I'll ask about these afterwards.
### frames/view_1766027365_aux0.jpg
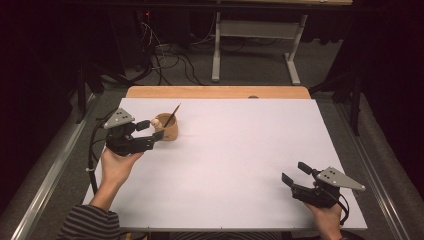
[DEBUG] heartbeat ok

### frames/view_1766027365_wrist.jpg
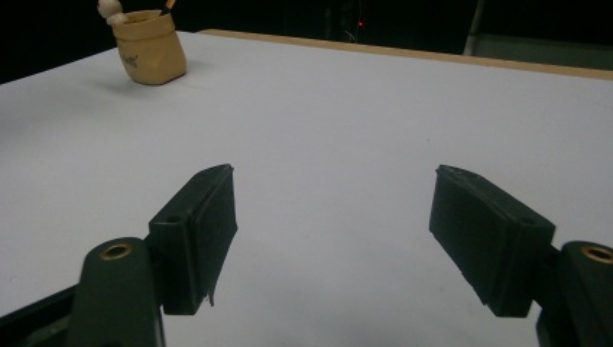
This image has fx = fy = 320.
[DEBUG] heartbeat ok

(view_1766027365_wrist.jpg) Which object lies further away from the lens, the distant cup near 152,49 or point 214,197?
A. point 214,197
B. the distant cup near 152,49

B

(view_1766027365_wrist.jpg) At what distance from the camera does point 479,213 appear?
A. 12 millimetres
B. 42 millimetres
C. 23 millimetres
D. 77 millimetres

D

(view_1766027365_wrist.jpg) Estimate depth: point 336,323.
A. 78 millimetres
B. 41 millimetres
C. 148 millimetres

C

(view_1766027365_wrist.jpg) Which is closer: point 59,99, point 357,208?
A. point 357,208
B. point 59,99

A

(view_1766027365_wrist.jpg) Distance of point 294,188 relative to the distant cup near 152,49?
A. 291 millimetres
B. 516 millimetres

A

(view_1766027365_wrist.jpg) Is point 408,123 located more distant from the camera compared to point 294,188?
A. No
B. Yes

B

